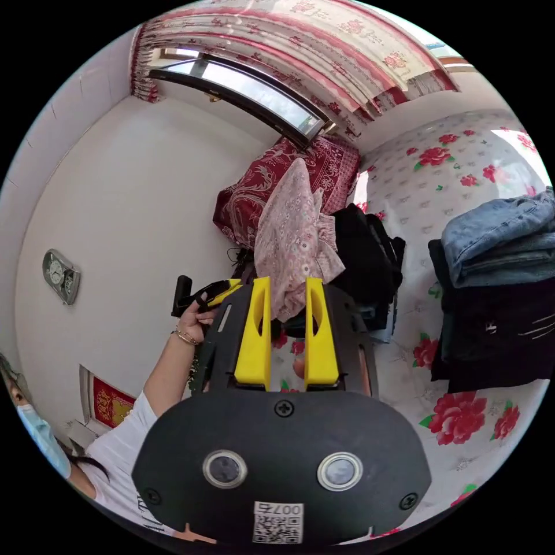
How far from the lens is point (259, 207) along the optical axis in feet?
2.458

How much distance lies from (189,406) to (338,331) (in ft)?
0.239

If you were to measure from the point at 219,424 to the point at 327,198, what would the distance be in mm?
1031

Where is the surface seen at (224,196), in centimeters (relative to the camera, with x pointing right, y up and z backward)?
(-33.7, 57.0, -95.4)

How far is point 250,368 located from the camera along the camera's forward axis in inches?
2.47

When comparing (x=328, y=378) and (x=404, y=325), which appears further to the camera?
(x=404, y=325)

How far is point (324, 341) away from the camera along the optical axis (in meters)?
0.071

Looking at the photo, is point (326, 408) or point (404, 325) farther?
point (404, 325)

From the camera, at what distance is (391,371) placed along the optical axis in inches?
12.09

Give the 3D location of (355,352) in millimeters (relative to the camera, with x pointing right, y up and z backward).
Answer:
(37, -32, -65)

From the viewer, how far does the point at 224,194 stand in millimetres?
951

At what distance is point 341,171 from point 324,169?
0.133m

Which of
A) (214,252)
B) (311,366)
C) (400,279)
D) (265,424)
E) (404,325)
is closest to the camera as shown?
(265,424)

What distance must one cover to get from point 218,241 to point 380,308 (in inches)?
42.93

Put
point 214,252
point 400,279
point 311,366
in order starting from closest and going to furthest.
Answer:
point 311,366 < point 400,279 < point 214,252

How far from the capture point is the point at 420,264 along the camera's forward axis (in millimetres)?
370

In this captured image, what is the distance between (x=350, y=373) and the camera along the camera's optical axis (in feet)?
0.189

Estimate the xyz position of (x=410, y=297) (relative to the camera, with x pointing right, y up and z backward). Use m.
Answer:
(0.381, -0.041, -0.360)

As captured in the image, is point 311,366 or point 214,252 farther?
point 214,252

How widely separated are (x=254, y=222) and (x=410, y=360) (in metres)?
0.783

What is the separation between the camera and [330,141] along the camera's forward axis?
88.8cm

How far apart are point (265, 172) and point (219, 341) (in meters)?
0.968

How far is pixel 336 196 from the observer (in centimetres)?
86.5
